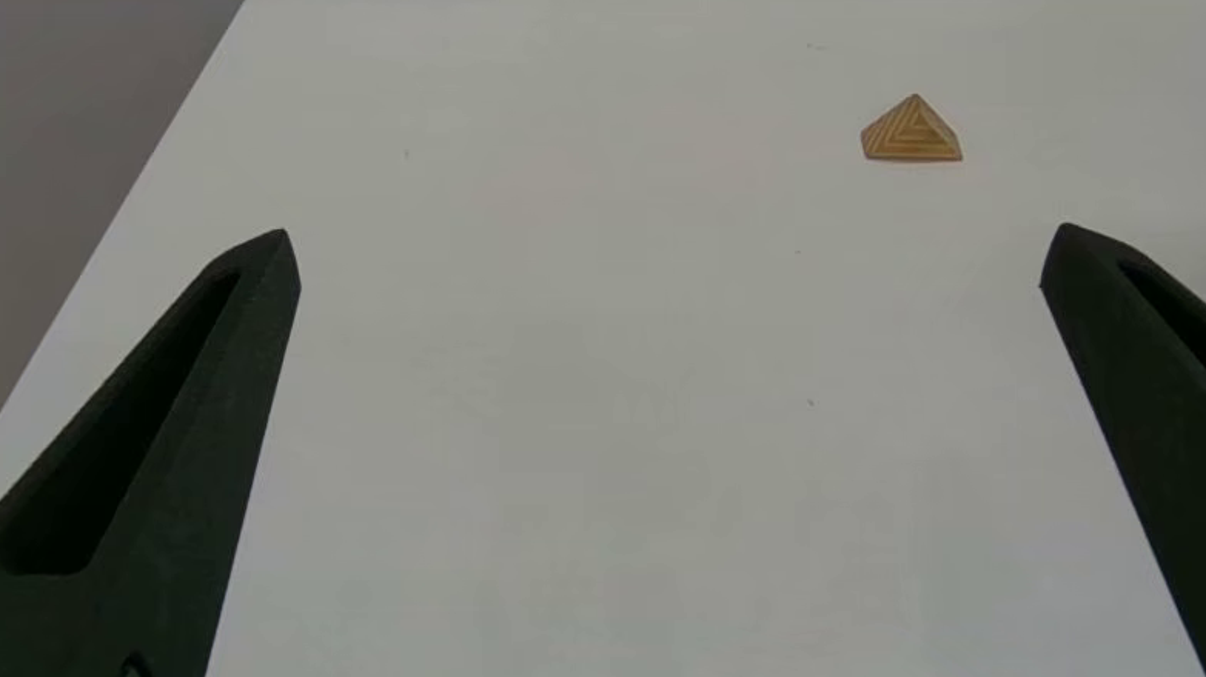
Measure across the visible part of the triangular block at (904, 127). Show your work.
Physical size ≈ 4.1 cm
Edge pixels: (866, 127), (949, 127)
Size in pixels = 949 - 866 = 83 px
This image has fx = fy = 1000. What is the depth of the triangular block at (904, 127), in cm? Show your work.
Depth = focal length · physical size / size in pixels = 1000 · 4.1 / 83 = 49.4 cm
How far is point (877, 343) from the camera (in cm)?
40.2
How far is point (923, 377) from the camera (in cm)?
38.6
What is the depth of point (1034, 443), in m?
0.361
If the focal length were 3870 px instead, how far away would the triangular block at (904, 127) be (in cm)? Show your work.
Depth = focal length · physical size / size in pixels = 3870 · 4.1 / 83 = 191.2 cm
